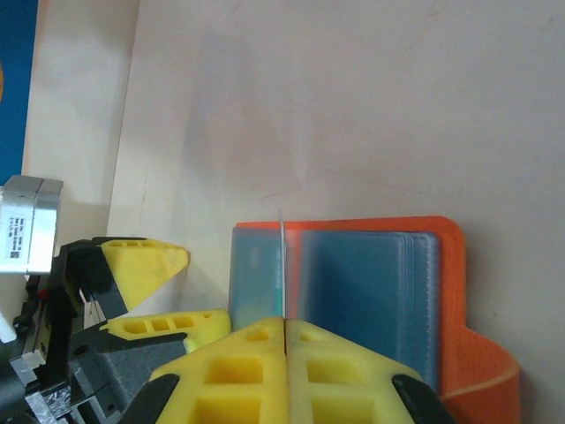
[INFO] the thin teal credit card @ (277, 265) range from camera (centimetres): 16.8
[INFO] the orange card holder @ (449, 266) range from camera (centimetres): 10.2
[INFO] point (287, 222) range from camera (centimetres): 17.4
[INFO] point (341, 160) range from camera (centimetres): 15.2
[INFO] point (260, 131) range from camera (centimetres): 20.9
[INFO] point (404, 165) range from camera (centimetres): 12.6
